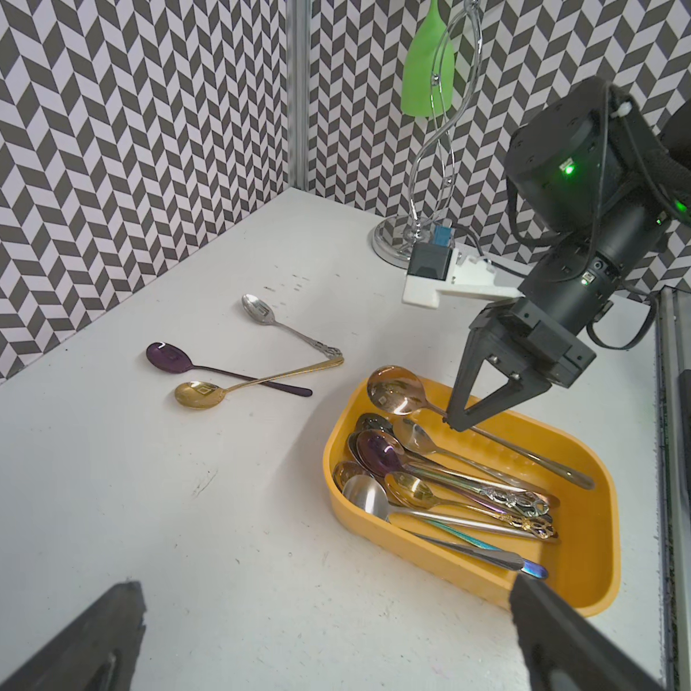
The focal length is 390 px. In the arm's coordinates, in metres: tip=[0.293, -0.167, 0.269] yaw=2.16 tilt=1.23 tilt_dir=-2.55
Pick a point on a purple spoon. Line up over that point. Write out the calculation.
Purple spoon: pixel (166, 358)
Spot straight below the gripper: below the picture
Error right in the picture ≈ -0.165 m
Error up in the picture ≈ 0.311 m
Picture right, in the arm's axes = (cos(yaw), sin(yaw)) = (cos(2.16), sin(2.16)) = (-0.556, 0.831)
Picture up, in the arm's axes = (-sin(yaw), cos(yaw)) = (-0.831, -0.556)
Move = error right · picture right + error up · picture up = -0.165 · (-0.556, 0.831) + 0.311 · (-0.831, -0.556) = (-0.167, -0.310) m
Goal = tip + move = (0.293, -0.167) + (-0.167, -0.310) = (0.126, -0.477) m
Length of the move = √((-0.167)² + (-0.310)²) = 0.352 m
Lined up before moving (within 0.02 m)? 0.352 ≥ 0.02, so no
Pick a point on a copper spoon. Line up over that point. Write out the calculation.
Copper spoon: pixel (394, 387)
Spot straight below the gripper: below the picture
Error right in the picture ≈ 0.102 m
Error up in the picture ≈ 0.236 m
Picture right, in the arm's axes = (cos(yaw), sin(yaw)) = (cos(2.16), sin(2.16)) = (-0.556, 0.831)
Picture up, in the arm's axes = (-sin(yaw), cos(yaw)) = (-0.831, -0.556)
Move = error right · picture right + error up · picture up = 0.102 · (-0.556, 0.831) + 0.236 · (-0.831, -0.556) = (-0.253, -0.046) m
Goal = tip + move = (0.293, -0.167) + (-0.253, -0.046) = (0.040, -0.213) m
Length of the move = √((-0.253)² + (-0.046)²) = 0.257 m
Lined up before moving (within 0.02 m)? 0.257 ≥ 0.02, so no
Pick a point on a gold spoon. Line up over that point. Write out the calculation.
Gold spoon: pixel (196, 395)
Spot straight below the gripper: below the picture
Error right in the picture ≈ -0.118 m
Error up in the picture ≈ 0.254 m
Picture right, in the arm's axes = (cos(yaw), sin(yaw)) = (cos(2.16), sin(2.16)) = (-0.556, 0.831)
Picture up, in the arm's axes = (-sin(yaw), cos(yaw)) = (-0.831, -0.556)
Move = error right · picture right + error up · picture up = -0.118 · (-0.556, 0.831) + 0.254 · (-0.831, -0.556) = (-0.145, -0.239) m
Goal = tip + move = (0.293, -0.167) + (-0.145, -0.239) = (0.148, -0.406) m
Length of the move = √((-0.145)² + (-0.239)²) = 0.280 m
Lined up before moving (within 0.02 m)? 0.280 ≥ 0.02, so no
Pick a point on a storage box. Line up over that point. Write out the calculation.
Storage box: pixel (608, 538)
Spot straight below the gripper: below the picture
Error right in the picture ≈ 0.248 m
Error up in the picture ≈ 0.090 m
Picture right, in the arm's axes = (cos(yaw), sin(yaw)) = (cos(2.16), sin(2.16)) = (-0.556, 0.831)
Picture up, in the arm's axes = (-sin(yaw), cos(yaw)) = (-0.831, -0.556)
Move = error right · picture right + error up · picture up = 0.248 · (-0.556, 0.831) + 0.090 · (-0.831, -0.556) = (-0.213, 0.156) m
Goal = tip + move = (0.293, -0.167) + (-0.213, 0.156) = (0.080, -0.011) m
Length of the move = √((-0.213)² + 0.156²) = 0.264 m
Lined up before moving (within 0.02 m)? 0.264 ≥ 0.02, so no
